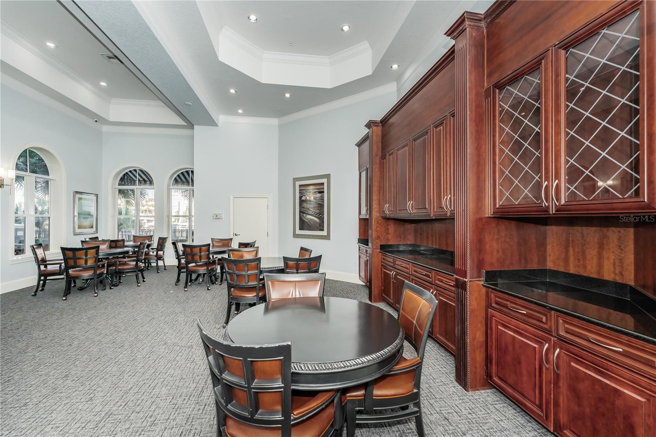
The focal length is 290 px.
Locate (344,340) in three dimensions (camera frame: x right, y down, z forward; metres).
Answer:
(0.09, 0.66, 1.58)

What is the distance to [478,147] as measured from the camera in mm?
2412

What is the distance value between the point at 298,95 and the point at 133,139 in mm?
5525

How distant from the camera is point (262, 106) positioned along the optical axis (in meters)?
7.07

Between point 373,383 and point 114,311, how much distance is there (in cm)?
460

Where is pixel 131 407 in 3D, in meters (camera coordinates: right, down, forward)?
(-1.52, 1.46, 2.23)

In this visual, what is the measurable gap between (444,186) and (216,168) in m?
6.28

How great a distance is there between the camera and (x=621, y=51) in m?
1.56

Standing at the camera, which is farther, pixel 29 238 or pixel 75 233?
pixel 75 233

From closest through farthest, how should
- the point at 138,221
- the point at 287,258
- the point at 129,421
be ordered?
the point at 129,421 → the point at 287,258 → the point at 138,221

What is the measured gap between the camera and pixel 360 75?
18.2 ft

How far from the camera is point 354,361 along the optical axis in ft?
4.47

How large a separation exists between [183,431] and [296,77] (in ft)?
19.1

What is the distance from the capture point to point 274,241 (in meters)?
7.93

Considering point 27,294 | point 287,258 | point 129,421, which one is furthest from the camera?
point 27,294

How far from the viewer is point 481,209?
2.41 metres

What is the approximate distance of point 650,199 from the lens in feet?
4.64

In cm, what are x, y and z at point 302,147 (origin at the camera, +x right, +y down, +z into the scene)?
(-64, -180, 737)

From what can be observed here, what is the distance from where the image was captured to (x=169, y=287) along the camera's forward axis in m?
6.05

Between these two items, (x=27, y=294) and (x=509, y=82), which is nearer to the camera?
(x=509, y=82)

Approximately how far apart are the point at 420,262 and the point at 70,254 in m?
5.89

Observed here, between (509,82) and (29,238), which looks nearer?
(509,82)

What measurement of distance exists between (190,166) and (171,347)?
21.9 feet
